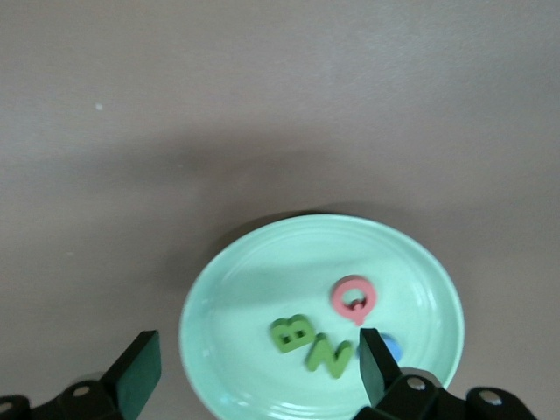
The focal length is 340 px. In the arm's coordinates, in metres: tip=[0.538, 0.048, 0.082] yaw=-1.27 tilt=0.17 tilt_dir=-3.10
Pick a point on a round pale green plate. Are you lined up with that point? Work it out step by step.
Round pale green plate: at (278, 271)
Going straight down, the gripper lands at: (270, 263)
Gap right in the picture ≈ 0.005 m
Gap up in the picture ≈ -0.007 m
Picture right, in the arm's axes = (cos(yaw), sin(yaw)) = (cos(-1.27), sin(-1.27)) = (0.296, -0.955)
Picture up, in the arm's axes = (-sin(yaw), cos(yaw)) = (0.955, 0.296)
Move = gap right · picture right + gap up · picture up = 0.005 · (0.296, -0.955) + (-0.007) · (0.955, 0.296) = (-0.005, -0.007) m
Target = tip + move = (0.538, 0.048) + (-0.005, -0.007) = (0.533, 0.041) m
Length of the move = √((-0.005)² + (-0.007)²) = 0.009 m
Lined up (within 0.02 m)? 0.009 < 0.02, so yes
